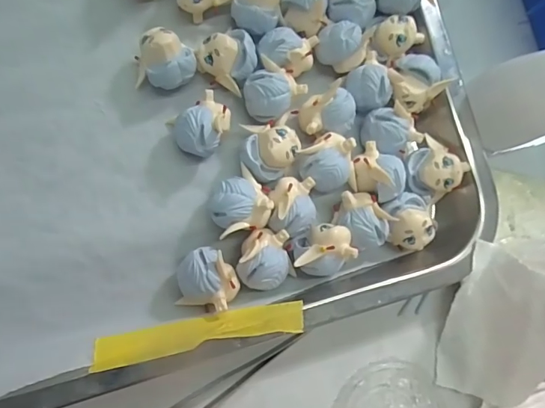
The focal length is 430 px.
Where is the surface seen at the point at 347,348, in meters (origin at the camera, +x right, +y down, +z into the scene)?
(0.038, 0.073, 0.218)

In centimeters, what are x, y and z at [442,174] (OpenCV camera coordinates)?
(8.3, -1.5, 21.5)

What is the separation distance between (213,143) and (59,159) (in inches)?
2.91

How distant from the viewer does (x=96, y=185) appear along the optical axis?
0.197m

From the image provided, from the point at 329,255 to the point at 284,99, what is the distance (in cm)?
7.7

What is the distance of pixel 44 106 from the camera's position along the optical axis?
19.8 centimetres

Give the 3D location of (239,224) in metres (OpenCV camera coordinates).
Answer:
(-0.015, 0.009, 0.192)

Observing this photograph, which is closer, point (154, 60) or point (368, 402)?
point (154, 60)

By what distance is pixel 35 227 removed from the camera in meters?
0.191

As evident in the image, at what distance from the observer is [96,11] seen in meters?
0.208

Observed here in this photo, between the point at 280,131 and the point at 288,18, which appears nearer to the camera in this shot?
the point at 280,131

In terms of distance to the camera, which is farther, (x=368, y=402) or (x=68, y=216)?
(x=368, y=402)

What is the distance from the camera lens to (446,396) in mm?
226

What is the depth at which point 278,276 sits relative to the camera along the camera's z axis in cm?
19.4

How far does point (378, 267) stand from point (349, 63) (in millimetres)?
106

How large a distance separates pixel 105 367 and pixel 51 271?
0.172 feet

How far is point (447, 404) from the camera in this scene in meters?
0.225

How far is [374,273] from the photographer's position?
222mm

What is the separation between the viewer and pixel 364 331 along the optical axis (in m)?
0.221

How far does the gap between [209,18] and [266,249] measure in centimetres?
12.6

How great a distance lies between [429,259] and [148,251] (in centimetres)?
14.3
